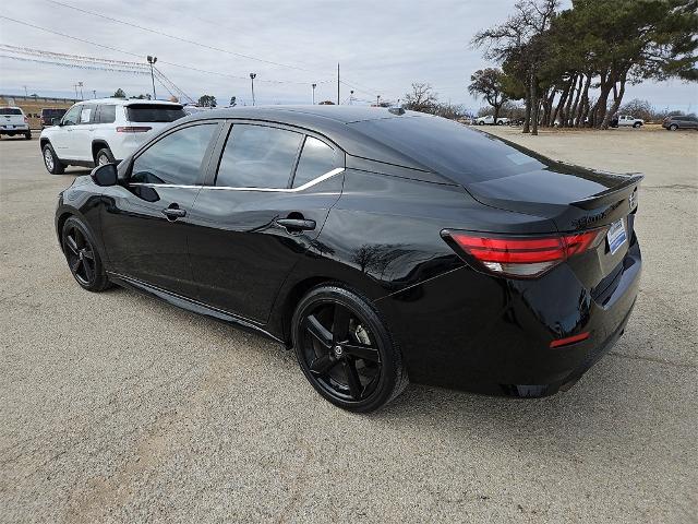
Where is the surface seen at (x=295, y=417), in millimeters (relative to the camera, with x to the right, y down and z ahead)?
(-285, 821, 2656)

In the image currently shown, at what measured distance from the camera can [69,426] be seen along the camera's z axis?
8.50 ft

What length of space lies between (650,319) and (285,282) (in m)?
2.80

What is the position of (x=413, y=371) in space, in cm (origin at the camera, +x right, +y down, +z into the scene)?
(31, 52, 238)

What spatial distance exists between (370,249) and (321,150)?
702mm

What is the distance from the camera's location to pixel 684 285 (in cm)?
443

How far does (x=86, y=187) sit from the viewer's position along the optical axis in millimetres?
4125

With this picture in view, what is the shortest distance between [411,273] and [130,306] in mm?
2809

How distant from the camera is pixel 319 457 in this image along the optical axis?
236 cm

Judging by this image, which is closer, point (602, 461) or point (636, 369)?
point (602, 461)

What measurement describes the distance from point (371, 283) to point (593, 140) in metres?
29.4

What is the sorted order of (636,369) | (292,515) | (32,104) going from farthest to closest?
(32,104), (636,369), (292,515)

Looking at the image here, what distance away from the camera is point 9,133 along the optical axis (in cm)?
2661

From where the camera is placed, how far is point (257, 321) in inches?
117

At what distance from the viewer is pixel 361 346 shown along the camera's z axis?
253cm

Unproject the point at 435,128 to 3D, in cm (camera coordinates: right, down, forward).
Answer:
(52, -81, 304)

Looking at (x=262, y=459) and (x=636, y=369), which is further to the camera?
(x=636, y=369)

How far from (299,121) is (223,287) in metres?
1.10

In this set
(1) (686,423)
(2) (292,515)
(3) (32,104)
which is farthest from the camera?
(3) (32,104)

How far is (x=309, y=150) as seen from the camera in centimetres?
275

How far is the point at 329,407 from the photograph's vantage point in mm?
2748

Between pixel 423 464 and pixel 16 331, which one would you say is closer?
pixel 423 464

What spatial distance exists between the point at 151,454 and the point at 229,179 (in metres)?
1.57
